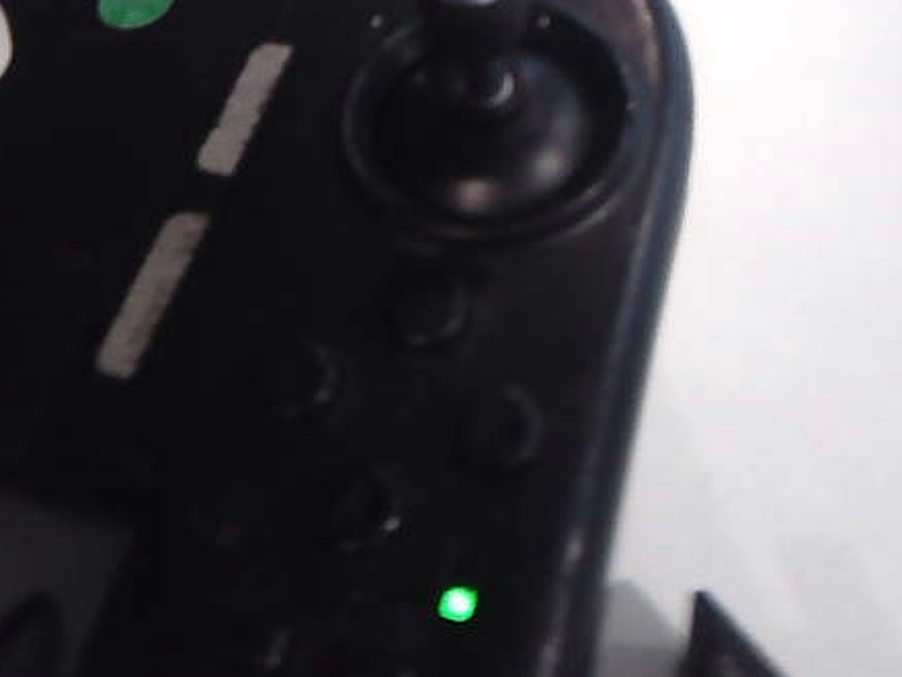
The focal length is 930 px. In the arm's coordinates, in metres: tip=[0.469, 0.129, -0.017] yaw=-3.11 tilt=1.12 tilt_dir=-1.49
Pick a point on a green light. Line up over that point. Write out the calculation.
Green light: at (456, 606)
Spot straight below the gripper: (369, 602)
Error right in the image ≈ 0.012 m
Error up in the image ≈ -0.005 m
Image right, in the arm's axes = (cos(yaw), sin(yaw)) = (cos(-3.11), sin(-3.11)) = (-1.000, -0.032)
Image up, in the arm's axes = (-sin(yaw), cos(yaw)) = (0.032, -1.000)
Move = error right × image right + error up × image up = 0.012 × (-1.000, -0.032) + (-0.005) × (0.032, -1.000) = (-0.012, 0.005) m
New position = tip + move = (0.469, 0.129) + (-0.012, 0.005) = (0.457, 0.134) m
Distance to move = √((-0.012)² + 0.005²) = 0.013 m
Lined up before moving (within 0.02 m)? 0.013 < 0.02, so yes
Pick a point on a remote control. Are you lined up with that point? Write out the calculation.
Remote control: at (251, 241)
Spot straight below the gripper: (369, 602)
Error right in the image ≈ -0.010 m
Error up in the image ≈ 0.031 m
Image right, in the arm's axes = (cos(yaw), sin(yaw)) = (cos(-3.11), sin(-3.11)) = (-1.000, -0.032)
Image up, in the arm's axes = (-sin(yaw), cos(yaw)) = (0.032, -1.000)
Move = error right × image right + error up × image up = -0.010 × (-1.000, -0.032) + 0.031 × (0.032, -1.000) = (0.011, -0.031) m
New position = tip + move = (0.469, 0.129) + (0.011, -0.031) = (0.480, 0.098) m
Distance to move = √(0.011² + (-0.031)²) = 0.033 m
Lined up (within 0.02 m)? 0.033 ≥ 0.02, so no
